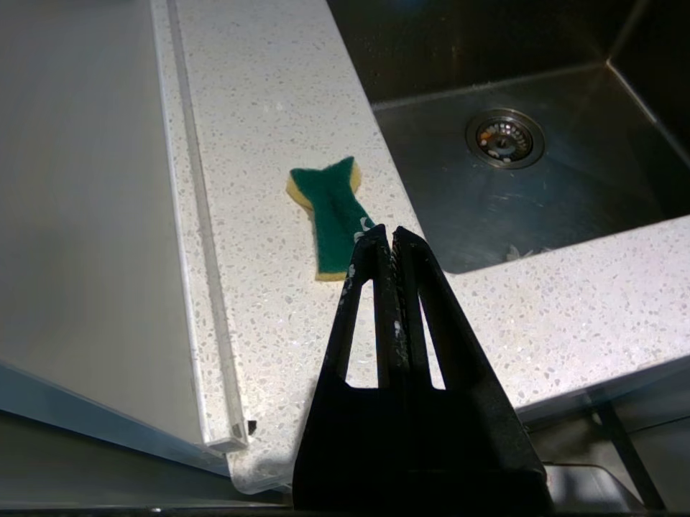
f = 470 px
The actual distance between the green-and-yellow sponge near (328, 216) and the spot at (263, 39) is close to 8 in.
The green-and-yellow sponge near (328, 216) is at a depth of 13 in.
The estimated distance from the spot at (410, 73) to the spot at (595, 214) is 13 in.
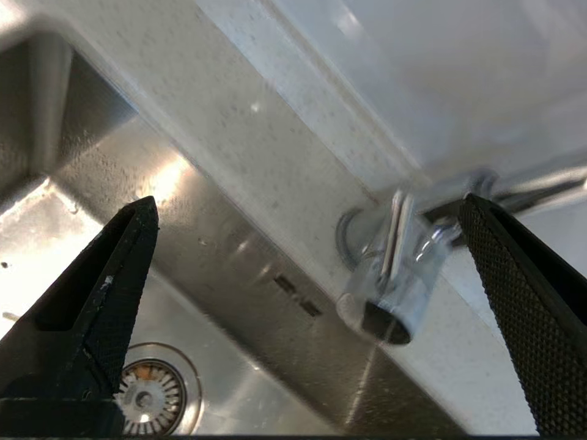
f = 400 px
The actual distance between the short chrome stub near (389, 283) and the spot at (232, 123) is close to 6 in.
The short chrome stub near (389, 283) is at a depth of 9 in.
The estimated distance from the spot at (12, 357) to the spot at (232, 205) is 9 in.
